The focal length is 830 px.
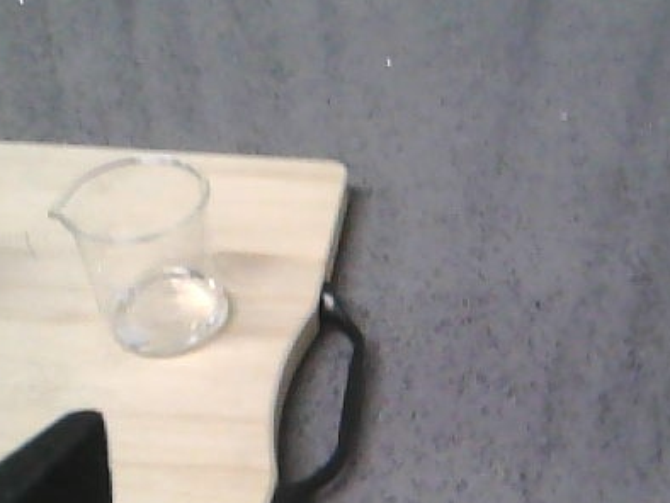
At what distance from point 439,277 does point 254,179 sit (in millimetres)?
100

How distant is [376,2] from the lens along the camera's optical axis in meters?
0.58

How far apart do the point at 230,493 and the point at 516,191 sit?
0.21 m

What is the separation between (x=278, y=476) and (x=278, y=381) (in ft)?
0.12

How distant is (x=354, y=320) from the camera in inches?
13.62

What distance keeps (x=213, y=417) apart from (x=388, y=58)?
294 millimetres

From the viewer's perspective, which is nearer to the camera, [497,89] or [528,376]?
[528,376]

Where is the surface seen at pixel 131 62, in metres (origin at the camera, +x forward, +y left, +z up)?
(0.520, 0.122, 0.115)

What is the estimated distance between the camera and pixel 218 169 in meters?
0.40

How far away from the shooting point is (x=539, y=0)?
571mm

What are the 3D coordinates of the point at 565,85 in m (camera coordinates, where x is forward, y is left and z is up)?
(0.482, -0.136, 0.098)

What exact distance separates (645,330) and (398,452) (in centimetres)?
11.7

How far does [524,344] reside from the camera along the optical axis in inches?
13.00

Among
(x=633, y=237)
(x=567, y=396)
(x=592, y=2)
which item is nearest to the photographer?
(x=567, y=396)

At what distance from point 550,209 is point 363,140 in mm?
110

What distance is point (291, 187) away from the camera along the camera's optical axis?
386 millimetres

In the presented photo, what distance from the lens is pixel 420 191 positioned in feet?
1.35

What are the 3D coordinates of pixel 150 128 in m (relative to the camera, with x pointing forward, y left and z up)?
(0.463, 0.099, 0.067)

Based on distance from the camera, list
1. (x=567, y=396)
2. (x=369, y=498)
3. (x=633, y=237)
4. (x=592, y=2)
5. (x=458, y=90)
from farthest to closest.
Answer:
(x=592, y=2) → (x=458, y=90) → (x=633, y=237) → (x=567, y=396) → (x=369, y=498)

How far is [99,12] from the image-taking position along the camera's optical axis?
57.4 centimetres

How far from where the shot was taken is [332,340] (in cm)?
33.7

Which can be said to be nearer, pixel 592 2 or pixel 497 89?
pixel 497 89

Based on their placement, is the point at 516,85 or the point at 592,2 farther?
the point at 592,2
